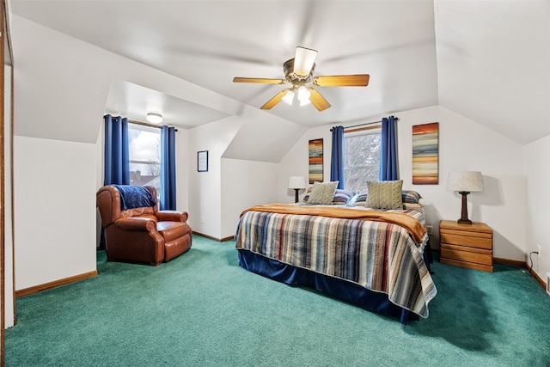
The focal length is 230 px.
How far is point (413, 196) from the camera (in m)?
3.346
